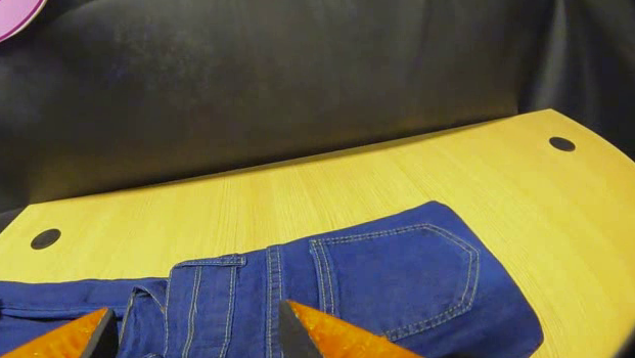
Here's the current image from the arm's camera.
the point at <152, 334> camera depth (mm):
205
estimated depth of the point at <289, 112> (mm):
478
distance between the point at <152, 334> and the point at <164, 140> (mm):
343
